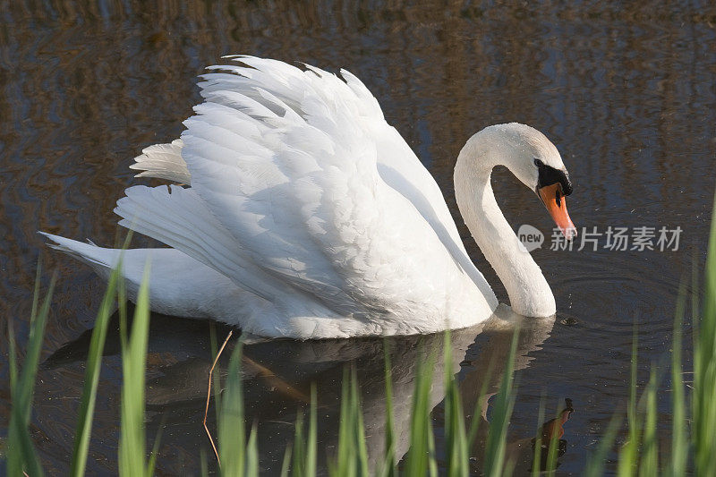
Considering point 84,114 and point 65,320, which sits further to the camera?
point 84,114

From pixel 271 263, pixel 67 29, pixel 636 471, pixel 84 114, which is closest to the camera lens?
pixel 636 471

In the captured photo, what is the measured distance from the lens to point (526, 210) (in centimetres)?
1422

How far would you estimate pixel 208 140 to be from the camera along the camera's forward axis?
1072 cm

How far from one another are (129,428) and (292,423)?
15.9 ft

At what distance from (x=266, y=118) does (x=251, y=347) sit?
4.91 ft

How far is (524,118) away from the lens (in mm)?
16484

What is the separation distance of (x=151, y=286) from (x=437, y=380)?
6.43 feet

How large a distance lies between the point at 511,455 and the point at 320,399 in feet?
5.30

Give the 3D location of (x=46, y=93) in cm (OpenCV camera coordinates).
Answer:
(-270, -126, 1798)

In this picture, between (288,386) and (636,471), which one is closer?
(636,471)

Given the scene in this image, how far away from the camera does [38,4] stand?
70.4ft

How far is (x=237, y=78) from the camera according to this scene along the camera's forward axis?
11.6m

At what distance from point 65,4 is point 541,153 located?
436 inches

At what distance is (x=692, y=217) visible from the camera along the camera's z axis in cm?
1359

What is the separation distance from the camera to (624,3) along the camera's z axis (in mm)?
20516

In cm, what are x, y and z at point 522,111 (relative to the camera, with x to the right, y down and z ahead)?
(132, -102, 1669)

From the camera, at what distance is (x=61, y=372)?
36.8 feet

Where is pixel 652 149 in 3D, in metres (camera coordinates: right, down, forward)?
(2.18, -0.66, 15.40)

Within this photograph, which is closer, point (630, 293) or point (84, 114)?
point (630, 293)

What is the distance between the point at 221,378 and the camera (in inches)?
440

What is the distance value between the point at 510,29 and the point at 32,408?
409 inches

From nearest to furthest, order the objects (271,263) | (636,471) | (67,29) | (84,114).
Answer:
1. (636,471)
2. (271,263)
3. (84,114)
4. (67,29)
